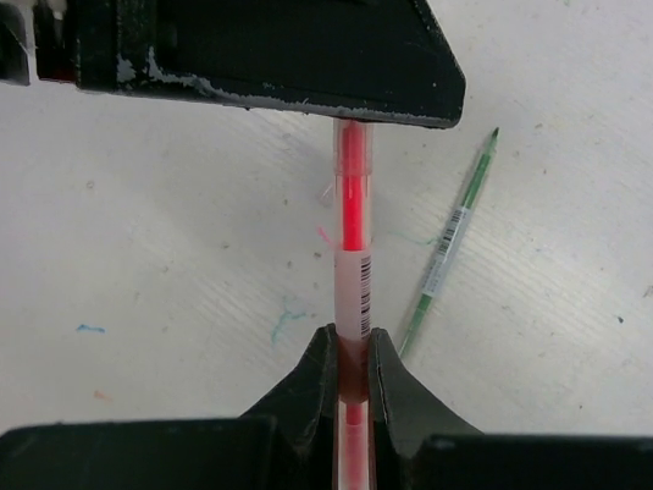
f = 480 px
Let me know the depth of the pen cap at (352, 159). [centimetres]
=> 12.3 centimetres
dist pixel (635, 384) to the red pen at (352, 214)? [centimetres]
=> 19.5 centimetres
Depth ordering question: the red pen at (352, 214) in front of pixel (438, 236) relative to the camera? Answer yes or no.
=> Yes
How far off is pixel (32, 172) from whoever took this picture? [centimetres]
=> 28.4 centimetres
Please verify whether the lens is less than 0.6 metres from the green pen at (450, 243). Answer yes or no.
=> Yes
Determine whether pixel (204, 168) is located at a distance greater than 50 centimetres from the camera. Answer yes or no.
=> No
